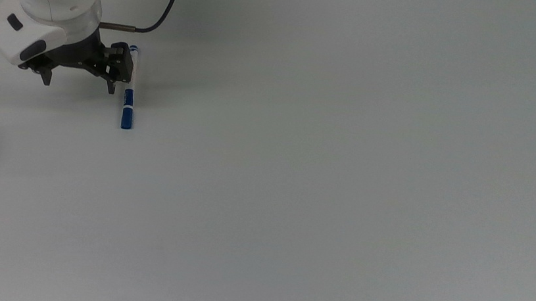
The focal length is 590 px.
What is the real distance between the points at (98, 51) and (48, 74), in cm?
12.5
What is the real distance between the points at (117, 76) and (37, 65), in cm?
10.8
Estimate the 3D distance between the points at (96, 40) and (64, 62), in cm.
4.7
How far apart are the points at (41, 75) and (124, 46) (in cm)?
13.6
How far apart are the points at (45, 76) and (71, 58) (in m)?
0.119
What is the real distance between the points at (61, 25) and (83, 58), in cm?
8.9
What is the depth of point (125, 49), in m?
0.748
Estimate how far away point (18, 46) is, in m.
0.627
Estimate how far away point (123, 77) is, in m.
0.777
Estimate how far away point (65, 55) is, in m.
0.696
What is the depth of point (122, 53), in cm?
74.2
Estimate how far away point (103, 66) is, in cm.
77.3
